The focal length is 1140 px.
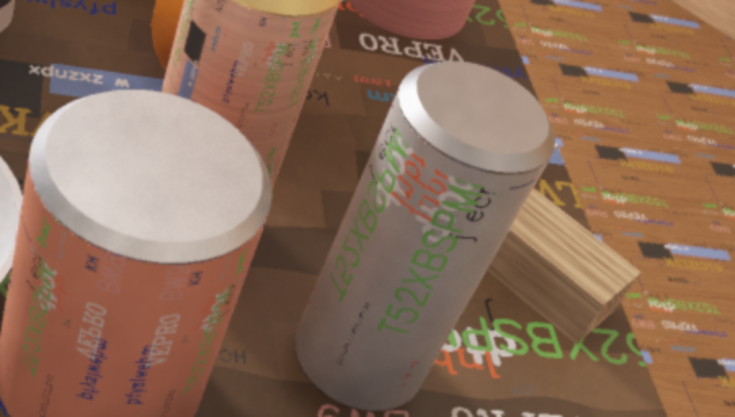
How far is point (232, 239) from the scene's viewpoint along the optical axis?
1.073ft

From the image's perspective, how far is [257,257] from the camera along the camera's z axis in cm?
47.7

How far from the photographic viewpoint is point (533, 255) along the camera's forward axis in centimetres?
49.7

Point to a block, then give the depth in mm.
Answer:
(561, 269), 492 mm

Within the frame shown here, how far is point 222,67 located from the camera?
39.3 centimetres

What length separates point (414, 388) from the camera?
1.428ft

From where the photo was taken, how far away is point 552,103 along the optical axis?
238.6 cm

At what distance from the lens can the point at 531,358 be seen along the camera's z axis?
1.597ft

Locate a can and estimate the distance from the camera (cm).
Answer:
(420,231), 37.1 cm

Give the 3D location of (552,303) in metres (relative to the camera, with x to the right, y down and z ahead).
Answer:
(0.079, 0.041, 0.501)

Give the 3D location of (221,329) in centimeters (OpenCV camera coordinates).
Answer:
(-4.7, 3.9, 36.4)

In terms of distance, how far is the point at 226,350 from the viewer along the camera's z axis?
0.44 meters
